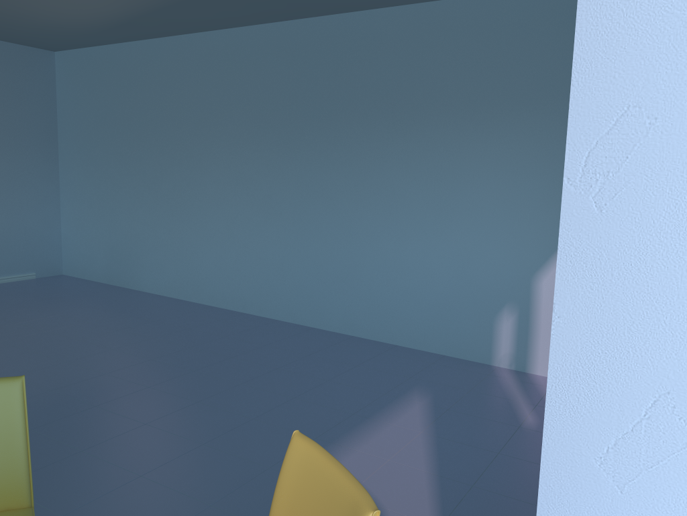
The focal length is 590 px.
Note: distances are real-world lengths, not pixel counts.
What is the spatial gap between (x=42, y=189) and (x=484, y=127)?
5.02 meters

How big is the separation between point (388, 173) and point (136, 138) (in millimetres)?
2896

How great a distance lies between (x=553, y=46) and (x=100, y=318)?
159 inches

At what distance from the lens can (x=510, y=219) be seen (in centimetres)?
395

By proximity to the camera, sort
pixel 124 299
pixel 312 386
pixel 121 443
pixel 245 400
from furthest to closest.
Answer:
pixel 124 299, pixel 312 386, pixel 245 400, pixel 121 443

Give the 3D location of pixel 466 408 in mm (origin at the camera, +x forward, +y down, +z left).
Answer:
(3269, 824, -676)

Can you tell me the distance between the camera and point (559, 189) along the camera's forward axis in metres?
3.79

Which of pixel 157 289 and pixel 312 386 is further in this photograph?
pixel 157 289

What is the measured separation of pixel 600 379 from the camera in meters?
0.64

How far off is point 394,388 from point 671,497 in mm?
2984

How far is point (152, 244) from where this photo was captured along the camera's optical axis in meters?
5.95

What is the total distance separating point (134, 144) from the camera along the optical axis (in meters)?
5.96

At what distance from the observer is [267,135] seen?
502cm

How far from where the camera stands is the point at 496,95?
158 inches

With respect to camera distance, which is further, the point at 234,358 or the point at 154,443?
the point at 234,358

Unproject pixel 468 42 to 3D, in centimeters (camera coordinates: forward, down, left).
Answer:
(413, -149, -87)

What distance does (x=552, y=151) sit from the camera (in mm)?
3819

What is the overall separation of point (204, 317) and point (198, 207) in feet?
3.51

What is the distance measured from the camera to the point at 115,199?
6232 mm

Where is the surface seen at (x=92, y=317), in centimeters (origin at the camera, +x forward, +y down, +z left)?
(500, 50, 211)

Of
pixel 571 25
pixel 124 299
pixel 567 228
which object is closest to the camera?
pixel 567 228

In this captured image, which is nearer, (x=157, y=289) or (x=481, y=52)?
(x=481, y=52)

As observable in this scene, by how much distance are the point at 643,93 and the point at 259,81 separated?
479 centimetres
